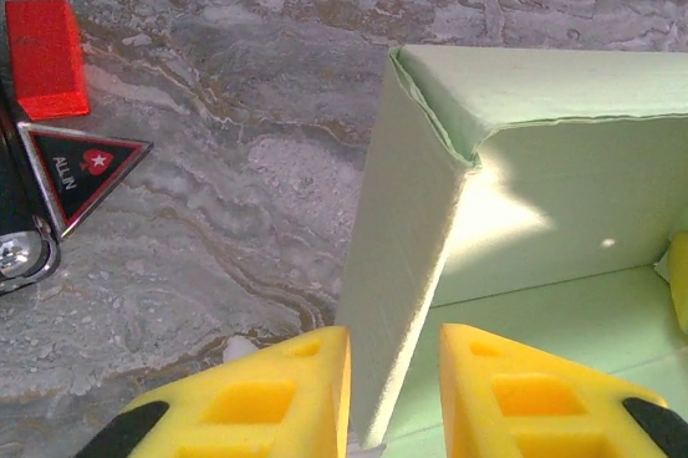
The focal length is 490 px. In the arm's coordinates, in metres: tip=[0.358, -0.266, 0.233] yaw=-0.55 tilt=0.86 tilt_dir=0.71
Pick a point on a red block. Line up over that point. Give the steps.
Red block: at (46, 56)
Spot straight below the gripper: (371, 352)
Gap right in the image ≈ -0.135 m
Gap up in the image ≈ 0.148 m
Image right, in the arm's axes = (cos(yaw), sin(yaw)) = (cos(-0.55), sin(-0.55)) = (0.853, -0.523)
Image up, in the arm's axes = (-sin(yaw), cos(yaw)) = (0.523, 0.853)
Move = gap right × image right + gap up × image up = -0.135 × (0.853, -0.523) + 0.148 × (0.523, 0.853) = (-0.038, 0.197) m
Target = tip + move = (0.358, -0.266) + (-0.038, 0.197) = (0.320, -0.069) m
Distance to move = √((-0.038)² + 0.197²) = 0.201 m
Lined up to begin with (within 0.02 m)? 0.201 ≥ 0.02, so no
